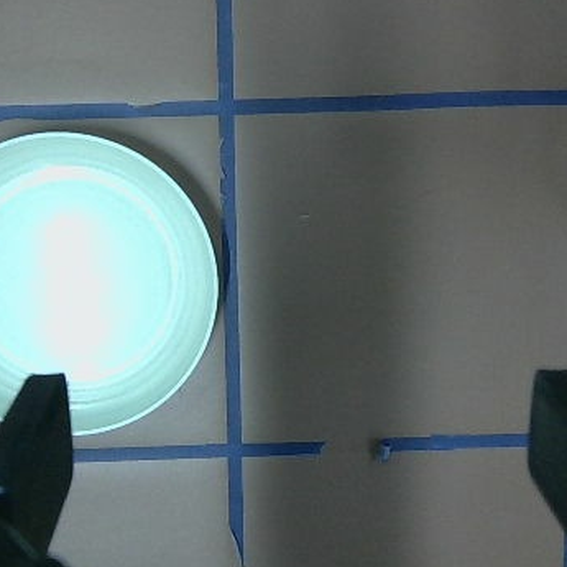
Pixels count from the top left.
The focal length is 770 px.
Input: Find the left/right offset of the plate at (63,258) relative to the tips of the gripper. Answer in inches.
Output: Something like 5.4 in to the left.
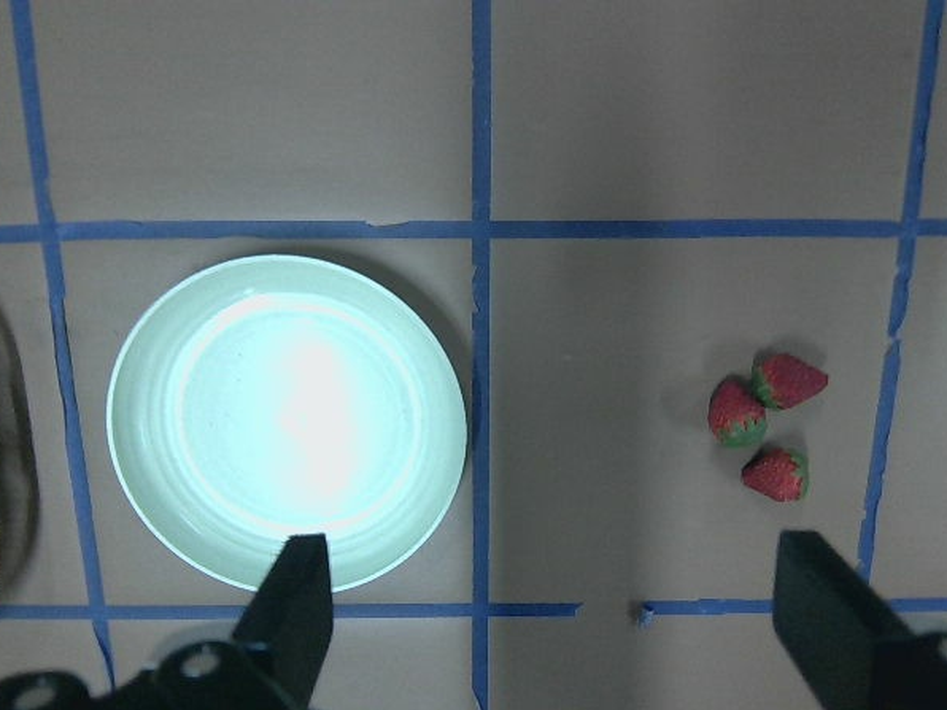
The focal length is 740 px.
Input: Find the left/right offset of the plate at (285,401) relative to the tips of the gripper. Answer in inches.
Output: Something like 5.5 in to the left.
